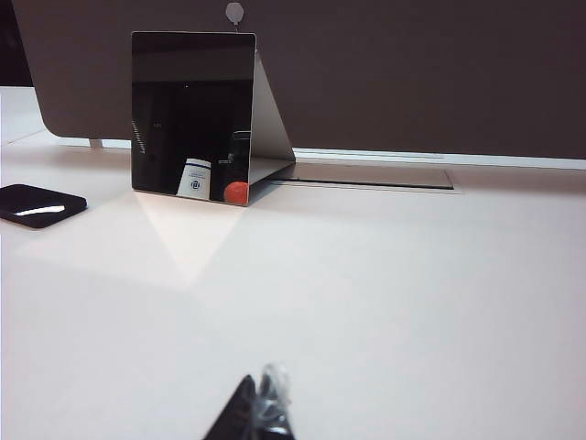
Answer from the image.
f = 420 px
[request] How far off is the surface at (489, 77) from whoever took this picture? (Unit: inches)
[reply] Roughly 27.4 inches.
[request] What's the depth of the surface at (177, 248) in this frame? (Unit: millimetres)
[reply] Roughly 486 millimetres.
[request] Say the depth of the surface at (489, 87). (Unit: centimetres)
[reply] Roughly 70.3 centimetres.
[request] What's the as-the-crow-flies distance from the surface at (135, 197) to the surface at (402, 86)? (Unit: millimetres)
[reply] Roughly 476 millimetres.
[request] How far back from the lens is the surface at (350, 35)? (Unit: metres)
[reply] Roughly 0.696 metres.
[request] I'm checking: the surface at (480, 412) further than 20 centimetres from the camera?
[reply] Yes.
